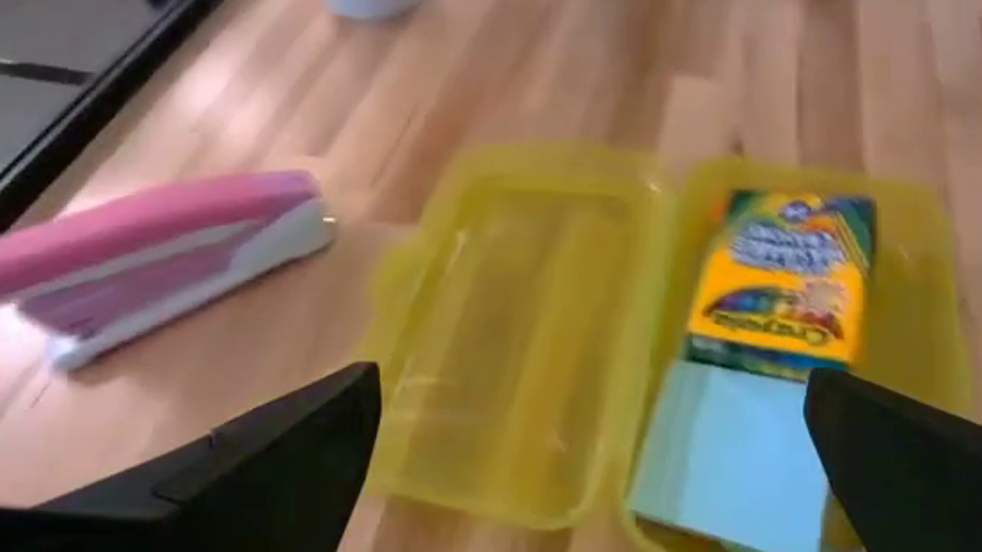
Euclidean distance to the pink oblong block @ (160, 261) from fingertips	0.292 m
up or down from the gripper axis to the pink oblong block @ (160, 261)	Down
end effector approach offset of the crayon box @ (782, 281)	0.166 m
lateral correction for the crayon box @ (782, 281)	Right
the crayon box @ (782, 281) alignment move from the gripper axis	Right: 0.099 m / down: 0.033 m
